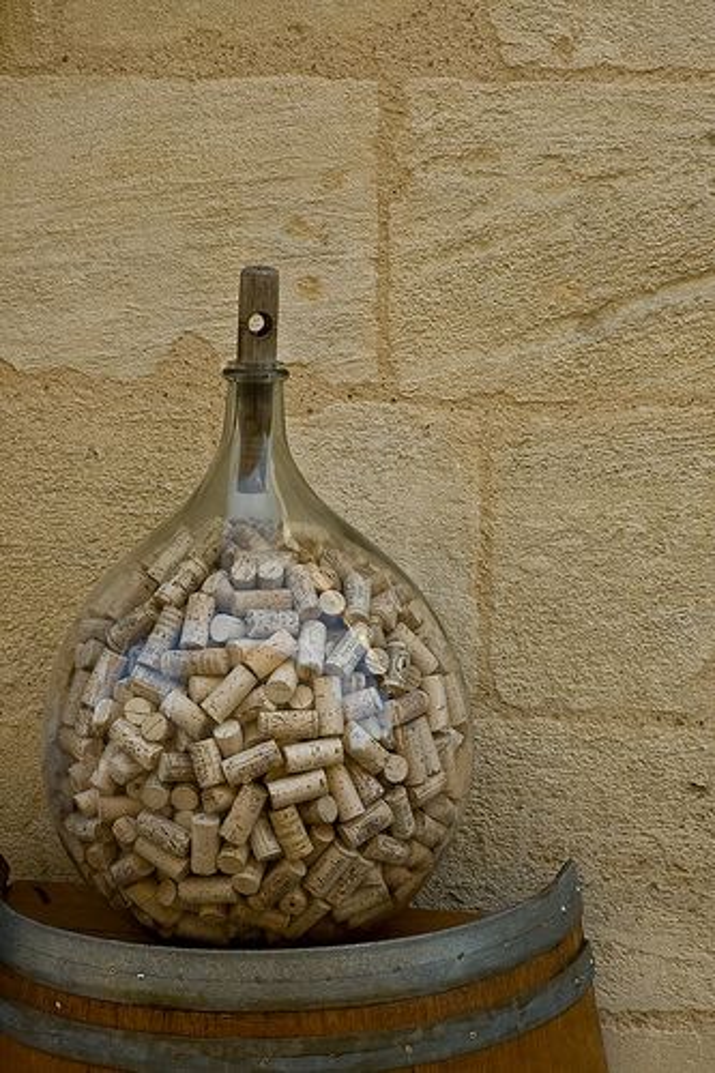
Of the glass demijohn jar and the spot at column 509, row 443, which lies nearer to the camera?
the glass demijohn jar
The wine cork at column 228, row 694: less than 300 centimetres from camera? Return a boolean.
true
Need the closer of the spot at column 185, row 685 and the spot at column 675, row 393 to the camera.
the spot at column 185, row 685
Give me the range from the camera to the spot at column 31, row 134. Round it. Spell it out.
two hundred seventeen centimetres
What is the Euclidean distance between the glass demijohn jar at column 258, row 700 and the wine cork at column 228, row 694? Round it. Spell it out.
two centimetres
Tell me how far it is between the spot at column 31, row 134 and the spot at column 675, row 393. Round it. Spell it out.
sixty-five centimetres
